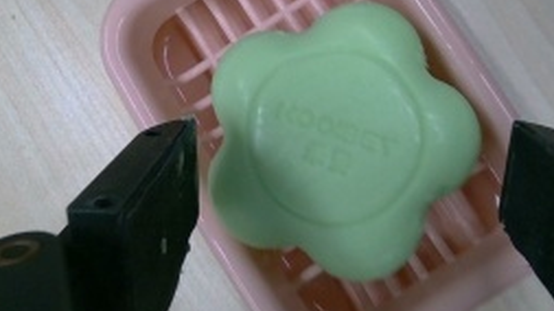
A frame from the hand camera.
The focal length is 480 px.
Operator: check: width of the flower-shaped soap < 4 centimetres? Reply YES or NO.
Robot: NO
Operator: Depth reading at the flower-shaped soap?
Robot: 10.4 centimetres
